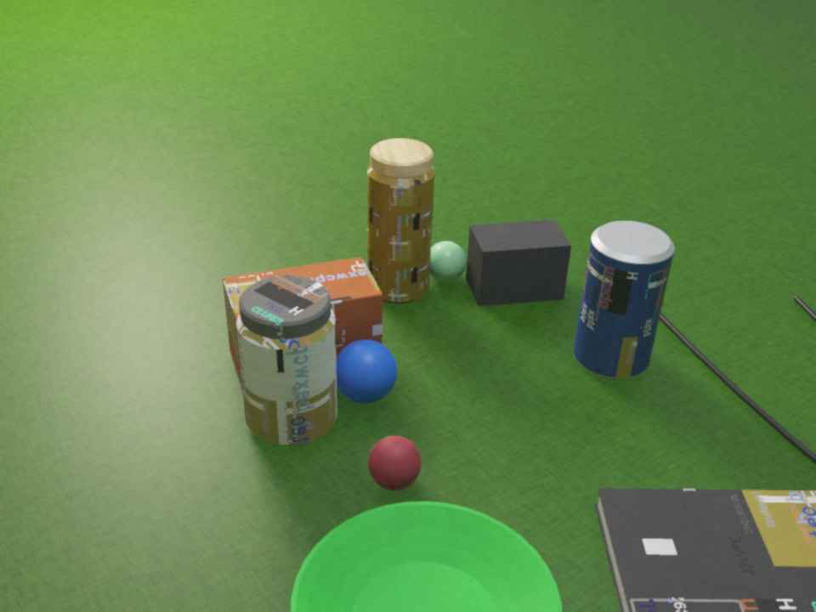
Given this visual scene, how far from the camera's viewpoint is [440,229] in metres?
0.99

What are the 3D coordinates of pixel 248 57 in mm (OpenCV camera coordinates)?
(-250, -391, 1436)

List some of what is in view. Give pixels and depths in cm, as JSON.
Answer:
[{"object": "jar", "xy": [400, 218], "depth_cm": 81.0}]

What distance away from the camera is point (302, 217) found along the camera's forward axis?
3.296 ft

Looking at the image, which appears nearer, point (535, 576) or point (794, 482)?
point (535, 576)

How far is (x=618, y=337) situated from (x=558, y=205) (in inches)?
12.87

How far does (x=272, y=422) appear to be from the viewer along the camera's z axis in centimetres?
68.1

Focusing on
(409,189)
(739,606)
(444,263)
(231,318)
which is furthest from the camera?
(444,263)

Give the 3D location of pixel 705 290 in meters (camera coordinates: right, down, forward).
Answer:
(0.294, -0.016, 0.903)

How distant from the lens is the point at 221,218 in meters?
1.00

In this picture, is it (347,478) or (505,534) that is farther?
(347,478)

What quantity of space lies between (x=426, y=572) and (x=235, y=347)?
252 mm

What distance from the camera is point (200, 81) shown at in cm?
134.3

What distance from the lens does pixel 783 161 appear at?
1.17m

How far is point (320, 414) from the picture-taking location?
689 millimetres

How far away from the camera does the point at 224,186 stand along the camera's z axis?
41.77 inches

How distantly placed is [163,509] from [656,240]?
43.0cm

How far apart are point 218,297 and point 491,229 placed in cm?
26.7
